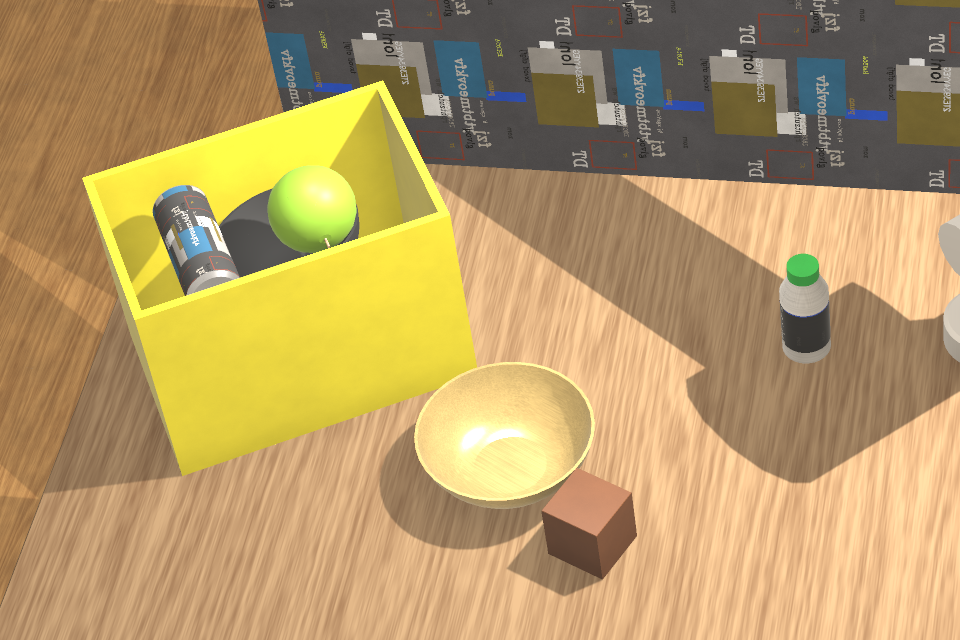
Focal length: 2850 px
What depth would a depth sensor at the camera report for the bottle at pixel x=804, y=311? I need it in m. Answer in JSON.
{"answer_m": 2.65}

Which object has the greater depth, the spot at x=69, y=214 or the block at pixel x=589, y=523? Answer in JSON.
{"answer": "spot at x=69, y=214"}

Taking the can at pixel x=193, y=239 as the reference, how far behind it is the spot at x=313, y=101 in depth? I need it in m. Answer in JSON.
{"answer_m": 0.79}

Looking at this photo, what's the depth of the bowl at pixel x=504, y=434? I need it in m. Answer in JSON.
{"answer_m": 2.68}

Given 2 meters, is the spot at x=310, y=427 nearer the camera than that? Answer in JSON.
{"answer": false}

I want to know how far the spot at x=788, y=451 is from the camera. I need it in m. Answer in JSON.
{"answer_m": 2.64}

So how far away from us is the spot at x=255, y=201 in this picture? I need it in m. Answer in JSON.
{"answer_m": 2.73}

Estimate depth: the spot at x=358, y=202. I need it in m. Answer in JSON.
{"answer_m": 2.81}

